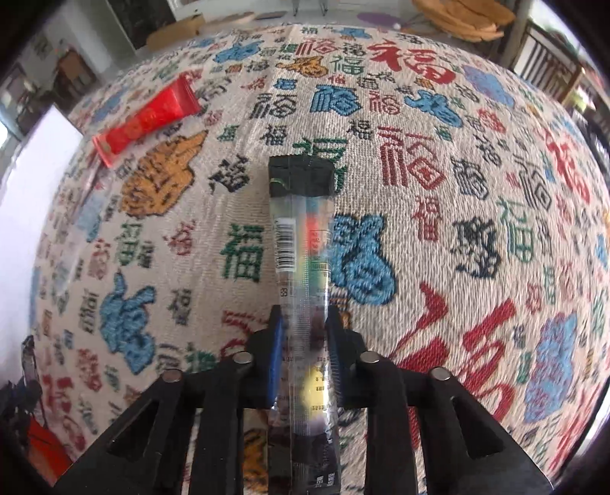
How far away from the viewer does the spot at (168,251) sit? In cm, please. 14.5 centimetres
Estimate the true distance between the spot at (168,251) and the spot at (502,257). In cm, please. 23.5 centimetres
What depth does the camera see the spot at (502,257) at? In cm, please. 12.1 centimetres
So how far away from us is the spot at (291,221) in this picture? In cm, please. 11.3 centimetres
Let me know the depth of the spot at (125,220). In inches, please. 6.3 inches
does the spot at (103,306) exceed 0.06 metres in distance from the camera yes
